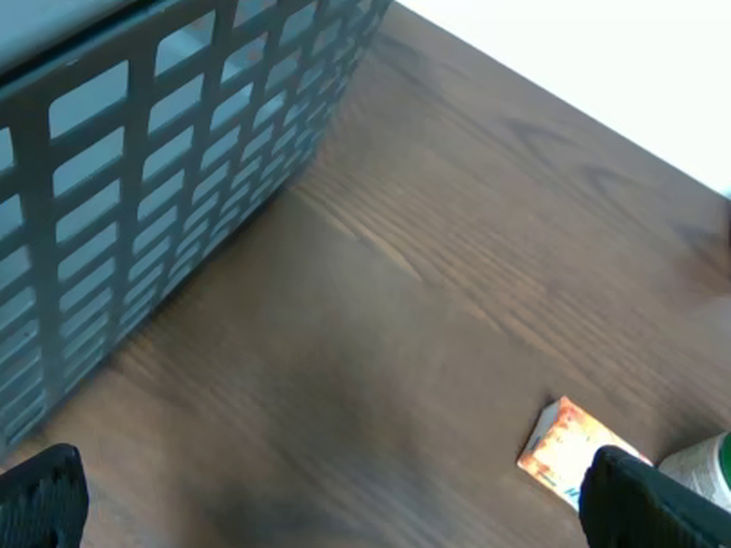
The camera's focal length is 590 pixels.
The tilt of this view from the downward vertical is 39°.
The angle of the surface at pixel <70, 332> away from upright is 7°.
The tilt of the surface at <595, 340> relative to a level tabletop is 0°.
